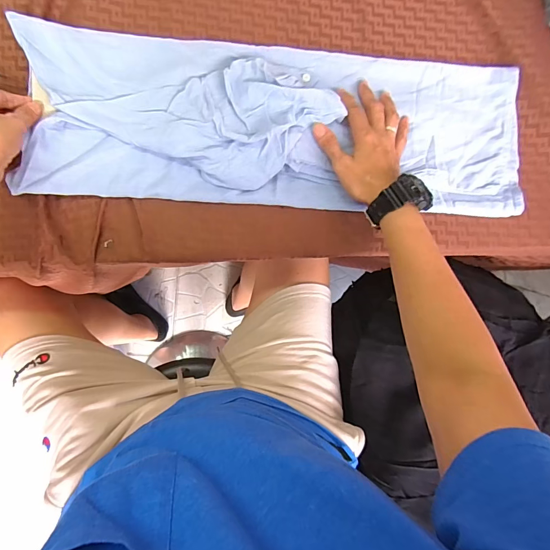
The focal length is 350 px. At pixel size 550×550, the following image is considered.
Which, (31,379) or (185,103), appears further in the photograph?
(31,379)

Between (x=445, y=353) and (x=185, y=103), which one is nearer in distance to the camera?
(x=445, y=353)

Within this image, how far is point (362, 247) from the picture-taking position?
501mm

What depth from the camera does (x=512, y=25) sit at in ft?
1.81

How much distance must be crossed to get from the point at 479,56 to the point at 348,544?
2.104 feet

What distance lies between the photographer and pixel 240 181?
0.45 meters

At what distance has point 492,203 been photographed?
53.1cm

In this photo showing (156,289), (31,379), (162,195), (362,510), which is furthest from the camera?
(156,289)

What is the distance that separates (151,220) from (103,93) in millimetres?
161

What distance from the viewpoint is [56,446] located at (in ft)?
1.43

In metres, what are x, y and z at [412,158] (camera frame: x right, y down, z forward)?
(0.181, -0.157, 0.515)

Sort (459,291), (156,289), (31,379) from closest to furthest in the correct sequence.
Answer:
(459,291) → (31,379) → (156,289)

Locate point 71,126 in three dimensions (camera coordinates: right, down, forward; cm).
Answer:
(-25.1, -18.0, 41.1)

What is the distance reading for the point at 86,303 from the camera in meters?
0.67

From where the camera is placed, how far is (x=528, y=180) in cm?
56.5

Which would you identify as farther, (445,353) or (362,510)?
(445,353)

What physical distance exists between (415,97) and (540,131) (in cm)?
19.0

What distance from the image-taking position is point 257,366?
53.6cm

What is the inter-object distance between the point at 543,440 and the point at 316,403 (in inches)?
11.58

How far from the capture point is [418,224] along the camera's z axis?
1.368ft

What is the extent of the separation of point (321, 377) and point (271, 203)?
0.901 ft

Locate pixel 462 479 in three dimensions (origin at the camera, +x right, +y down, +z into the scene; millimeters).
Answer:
(133, 149, 264)

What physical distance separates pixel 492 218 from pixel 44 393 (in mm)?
686
